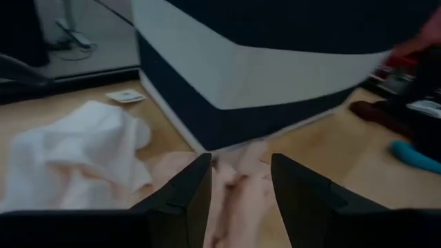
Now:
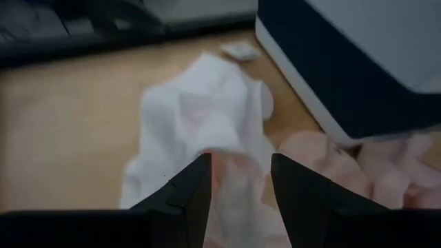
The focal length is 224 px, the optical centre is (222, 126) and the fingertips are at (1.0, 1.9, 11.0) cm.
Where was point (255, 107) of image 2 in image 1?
[128, 136]
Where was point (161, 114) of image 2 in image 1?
[27, 150]
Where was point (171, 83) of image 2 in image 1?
[50, 126]
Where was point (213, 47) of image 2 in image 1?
[100, 96]
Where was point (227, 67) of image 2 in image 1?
[110, 109]
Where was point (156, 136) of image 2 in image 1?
[21, 168]
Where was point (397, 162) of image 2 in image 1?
[237, 164]
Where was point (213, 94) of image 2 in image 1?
[90, 131]
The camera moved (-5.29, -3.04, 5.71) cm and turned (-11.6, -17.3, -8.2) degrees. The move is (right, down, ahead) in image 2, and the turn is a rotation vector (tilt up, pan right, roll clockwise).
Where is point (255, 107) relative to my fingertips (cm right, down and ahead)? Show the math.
In image 1: (128, 136)
Lens distortion: small
Without the rotation = (128, 136) rotated by (11.6, 17.3, 8.2) degrees = (202, 83)
Disparity in x = 202 - 255 = -53 px
Pixels from centre = 202 - 222 = -20 px
Depth = (focal length · move right - pixels from centre · move ahead) / disparity = (224 · (-5.29) - (-20) · 5.71) / (-53) = (-1184.96 - (-114.2)) / (-53) = -1070.76 / (-53) = 20.2 cm
Right of the camera = (x - centre x) · depth / focal length = (255 - 222) · 20.2 / 224 = 3.0 cm
Down from the camera = (y - centre y) · depth / focal length = (107 - 126) · 20.2 / 224 = -1.7 cm
From the fingertips = (right, down, depth) - fingertips = (3.0, -1.7, 20.2) - (1.0, 1.9, 11.0) = (2.0, -3.6, 9.2) cm
Between the fingers? no
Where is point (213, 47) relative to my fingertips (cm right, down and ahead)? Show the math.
In image 1: (100, 96)
Lens distortion: small
Without the rotation = (100, 96) rotated by (11.6, 17.3, 8.2) degrees = (181, 42)
Disparity in x = 181 - 213 = -32 px
Pixels from centre = 181 - 222 = -41 px
Depth = (focal length · move right - pixels from centre · move ahead) / disparity = (224 · (-5.29) - (-41) · 5.71) / (-32) = (-1184.96 - (-234.11)) / (-32) = -950.85 / (-32) = 29.7 cm
Right of the camera = (x - centre x) · depth / focal length = (213 - 222) · 29.7 / 224 = -1.2 cm
Down from the camera = (y - centre y) · depth / focal length = (47 - 126) · 29.7 / 224 = -10.5 cm
From the fingertips = (right, down, depth) - fingertips = (-1.2, -10.5, 29.7) - (1.0, 1.9, 11.0) = (-2.2, -12.4, 18.7) cm
Between the fingers? no
